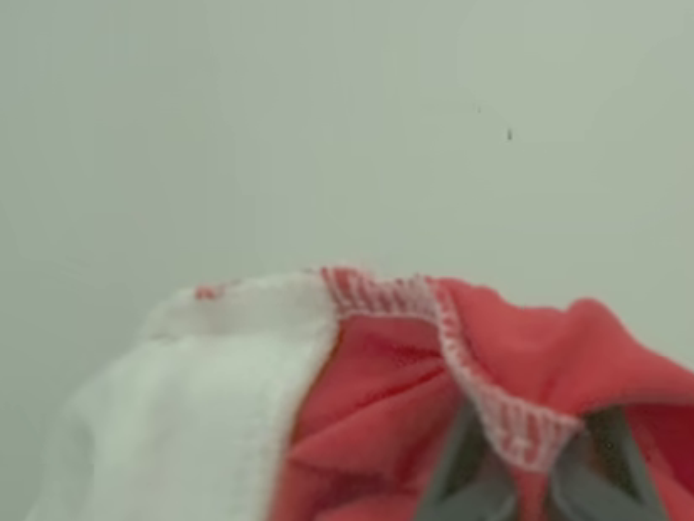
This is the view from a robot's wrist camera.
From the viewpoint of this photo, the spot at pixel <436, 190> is sixty centimetres away.
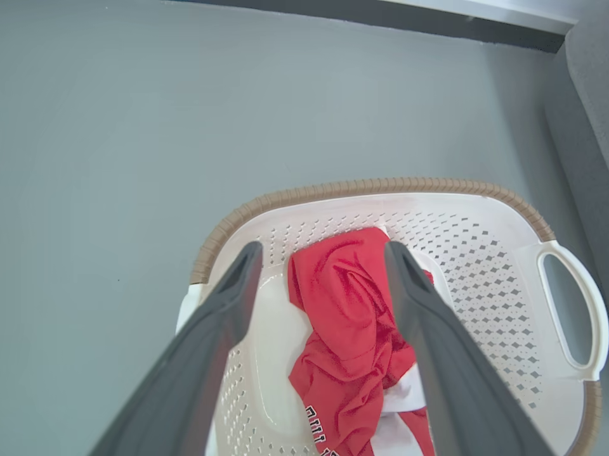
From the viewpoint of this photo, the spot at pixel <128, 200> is thirty-three centimetres away.
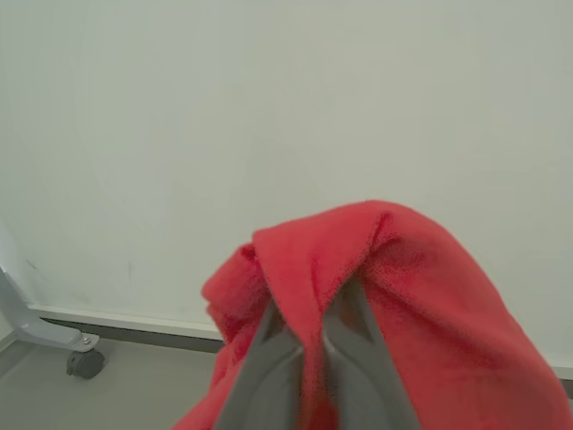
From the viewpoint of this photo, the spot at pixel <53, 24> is sixty-six centimetres away.
